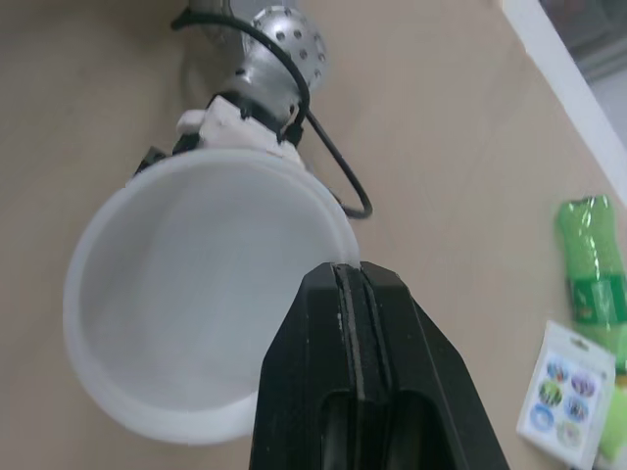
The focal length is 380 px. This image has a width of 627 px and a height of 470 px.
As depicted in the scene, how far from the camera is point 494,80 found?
0.49 metres

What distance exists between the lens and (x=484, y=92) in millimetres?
476

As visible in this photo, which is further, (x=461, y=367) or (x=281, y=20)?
(x=281, y=20)

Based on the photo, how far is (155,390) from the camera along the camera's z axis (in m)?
0.10

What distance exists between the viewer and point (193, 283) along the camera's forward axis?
11.3 centimetres

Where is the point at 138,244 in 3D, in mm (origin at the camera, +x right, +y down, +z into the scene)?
(-47, 2, 103)

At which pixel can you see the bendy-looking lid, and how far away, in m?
(187, 295), 0.113 m

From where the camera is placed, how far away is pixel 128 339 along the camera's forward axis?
10.3 cm

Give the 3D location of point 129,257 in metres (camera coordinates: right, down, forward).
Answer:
(-0.049, 0.005, 0.103)

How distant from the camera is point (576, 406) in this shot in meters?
0.44

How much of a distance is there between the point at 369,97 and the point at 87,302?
1.091 ft

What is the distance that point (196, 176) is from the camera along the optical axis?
0.325 feet

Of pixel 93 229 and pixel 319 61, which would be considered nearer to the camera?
pixel 93 229

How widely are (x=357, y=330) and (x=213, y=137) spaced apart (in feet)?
0.51

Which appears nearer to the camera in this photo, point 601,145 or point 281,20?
point 281,20

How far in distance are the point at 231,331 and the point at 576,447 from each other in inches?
19.14

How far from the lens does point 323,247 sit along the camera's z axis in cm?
10.2

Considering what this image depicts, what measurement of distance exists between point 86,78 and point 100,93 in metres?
0.01
